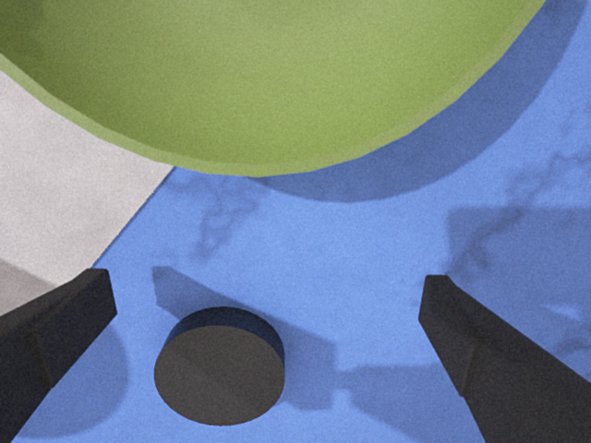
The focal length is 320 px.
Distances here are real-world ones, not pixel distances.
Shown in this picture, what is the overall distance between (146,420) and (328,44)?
18.0cm

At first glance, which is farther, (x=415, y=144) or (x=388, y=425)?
(x=388, y=425)

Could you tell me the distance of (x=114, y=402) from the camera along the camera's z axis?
150 mm

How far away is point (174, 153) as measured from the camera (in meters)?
0.075

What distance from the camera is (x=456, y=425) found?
0.165 meters

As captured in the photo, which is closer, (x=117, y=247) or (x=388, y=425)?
(x=117, y=247)

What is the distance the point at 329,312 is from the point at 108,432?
125mm

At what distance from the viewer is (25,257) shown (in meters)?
0.122

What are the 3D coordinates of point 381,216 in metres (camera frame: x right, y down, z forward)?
(0.033, -0.002, 0.124)

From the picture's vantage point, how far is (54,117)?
0.346 feet

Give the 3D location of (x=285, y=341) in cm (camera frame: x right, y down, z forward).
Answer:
(-0.4, 5.4, 14.2)

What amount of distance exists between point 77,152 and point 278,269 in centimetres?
8.3

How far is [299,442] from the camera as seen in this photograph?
16.4 cm

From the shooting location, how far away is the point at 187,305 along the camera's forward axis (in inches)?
5.26

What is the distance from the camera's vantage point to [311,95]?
93mm

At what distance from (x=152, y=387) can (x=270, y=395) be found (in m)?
0.057

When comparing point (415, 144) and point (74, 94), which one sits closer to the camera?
point (74, 94)

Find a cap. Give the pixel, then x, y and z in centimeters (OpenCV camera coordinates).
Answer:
(221, 366), at (-3.0, 5.9, 12.9)
